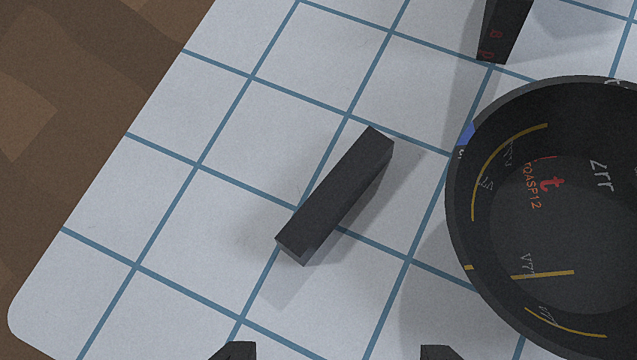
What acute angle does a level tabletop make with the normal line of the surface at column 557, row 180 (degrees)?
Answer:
Approx. 90 degrees.
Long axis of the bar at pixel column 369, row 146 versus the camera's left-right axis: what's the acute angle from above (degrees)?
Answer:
Approx. 51 degrees.
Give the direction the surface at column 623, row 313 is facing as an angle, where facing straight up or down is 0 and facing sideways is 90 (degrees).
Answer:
Approx. 52 degrees.
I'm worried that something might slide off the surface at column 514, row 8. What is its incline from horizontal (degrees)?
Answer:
Approx. 90 degrees.
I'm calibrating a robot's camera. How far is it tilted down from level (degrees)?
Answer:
Approx. 68 degrees.
